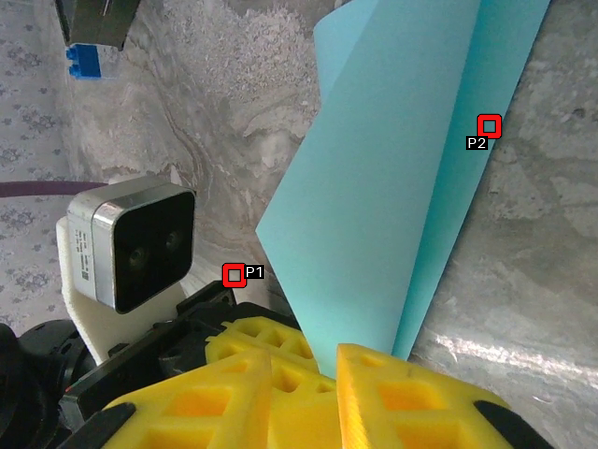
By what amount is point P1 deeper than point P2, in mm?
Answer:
Depth difference is 138mm.
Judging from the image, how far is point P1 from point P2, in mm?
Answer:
They're about 176mm apart.
